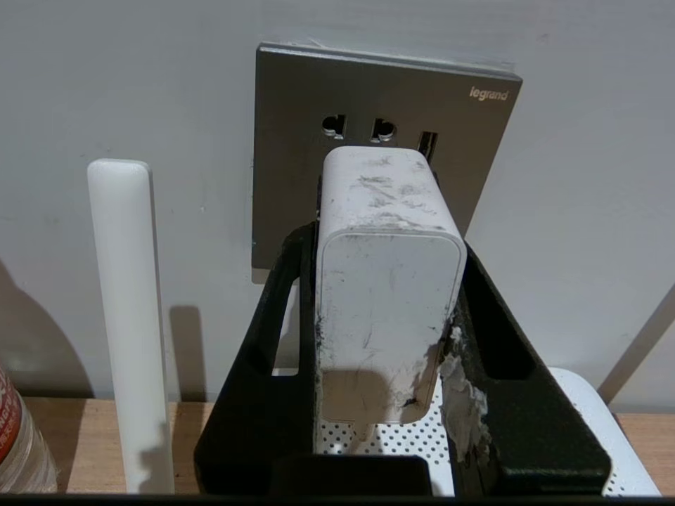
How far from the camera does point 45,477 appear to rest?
0.19m

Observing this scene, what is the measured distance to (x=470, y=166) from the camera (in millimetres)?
166

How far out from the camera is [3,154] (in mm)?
166

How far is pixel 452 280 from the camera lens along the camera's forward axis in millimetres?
94

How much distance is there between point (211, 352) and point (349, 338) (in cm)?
15.4

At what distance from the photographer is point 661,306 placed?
0.749ft

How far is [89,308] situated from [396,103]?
6.69 inches

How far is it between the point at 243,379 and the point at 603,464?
0.187 feet

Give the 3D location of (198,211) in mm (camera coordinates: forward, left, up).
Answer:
(184, 56, 17)

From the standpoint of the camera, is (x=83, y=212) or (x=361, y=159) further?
(x=83, y=212)

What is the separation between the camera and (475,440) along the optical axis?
0.08 m

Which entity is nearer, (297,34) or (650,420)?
(297,34)

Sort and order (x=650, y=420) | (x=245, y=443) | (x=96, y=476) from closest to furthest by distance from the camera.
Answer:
(x=245, y=443) < (x=96, y=476) < (x=650, y=420)

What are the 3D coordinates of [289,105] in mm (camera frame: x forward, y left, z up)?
(148, 16, 48)

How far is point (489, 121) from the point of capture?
15.6cm

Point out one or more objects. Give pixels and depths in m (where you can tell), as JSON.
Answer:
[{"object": "adapter", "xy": [387, 282], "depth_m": 0.093}, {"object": "grey wall socket", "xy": [374, 141]}]

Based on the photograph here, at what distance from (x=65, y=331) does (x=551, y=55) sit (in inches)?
9.53

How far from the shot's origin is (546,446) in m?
0.07
